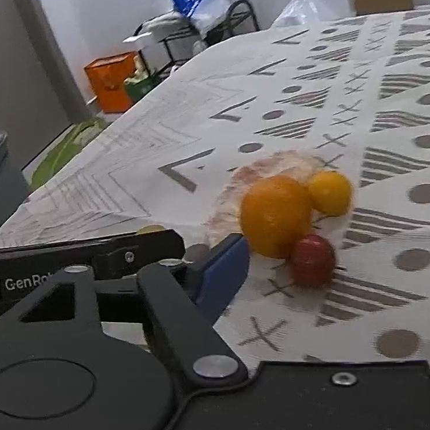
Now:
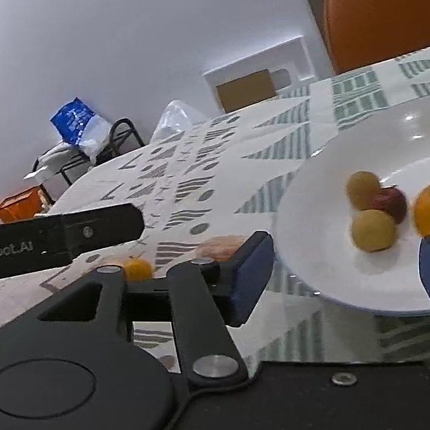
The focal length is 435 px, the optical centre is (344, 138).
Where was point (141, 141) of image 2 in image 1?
[258, 27]
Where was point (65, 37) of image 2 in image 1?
out of view
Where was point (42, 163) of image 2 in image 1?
[146, 28]
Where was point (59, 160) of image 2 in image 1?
[165, 29]
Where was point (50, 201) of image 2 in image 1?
[146, 68]
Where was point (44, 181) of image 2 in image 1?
[143, 47]
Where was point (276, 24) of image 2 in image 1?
out of view
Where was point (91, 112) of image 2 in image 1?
out of view
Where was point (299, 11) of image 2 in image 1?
out of view
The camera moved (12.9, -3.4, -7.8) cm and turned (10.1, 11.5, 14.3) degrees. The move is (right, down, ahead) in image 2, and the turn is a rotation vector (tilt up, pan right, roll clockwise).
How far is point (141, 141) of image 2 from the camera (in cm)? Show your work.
In image 1: (258, 27)
Lens distortion: too large to triangulate
Depth by eye ≈ 195.4 cm
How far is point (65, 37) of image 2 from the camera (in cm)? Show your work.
In image 1: out of view, so can't triangulate
Depth by eye ≈ 171.5 cm
